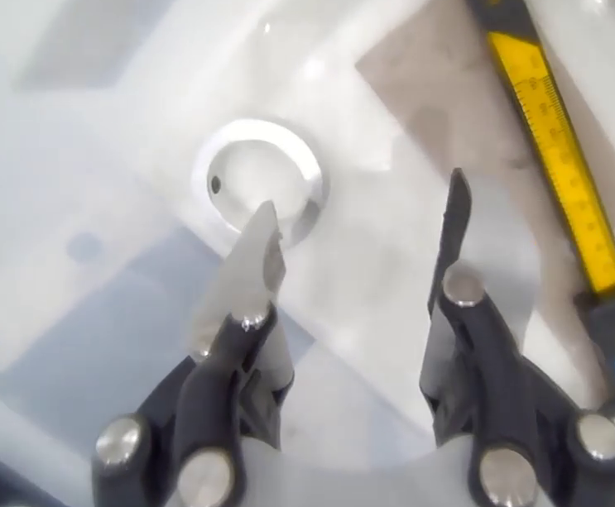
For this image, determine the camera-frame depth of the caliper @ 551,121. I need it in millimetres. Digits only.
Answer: 125
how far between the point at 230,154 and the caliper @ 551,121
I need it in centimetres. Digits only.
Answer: 12.0
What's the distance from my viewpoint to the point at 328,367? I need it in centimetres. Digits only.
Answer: 19.1
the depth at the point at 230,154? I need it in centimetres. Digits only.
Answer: 15.7
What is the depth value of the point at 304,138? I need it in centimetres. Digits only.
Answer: 15.1
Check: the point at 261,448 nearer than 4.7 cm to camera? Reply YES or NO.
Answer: NO
